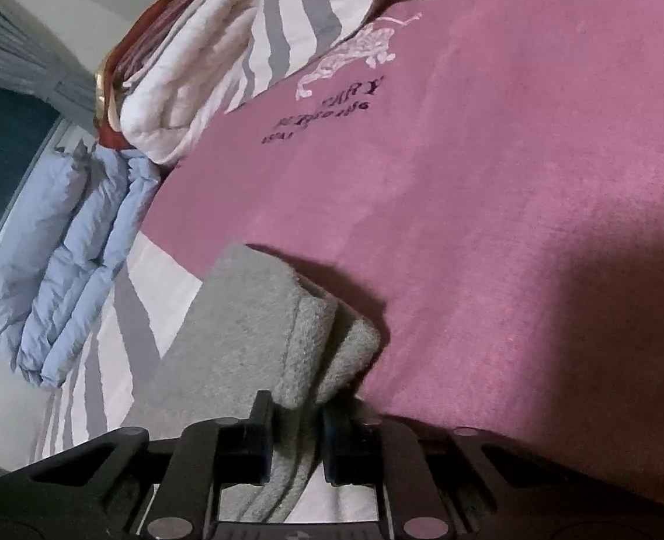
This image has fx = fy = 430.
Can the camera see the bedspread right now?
Yes.
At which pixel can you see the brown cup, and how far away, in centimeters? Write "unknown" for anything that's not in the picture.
unknown
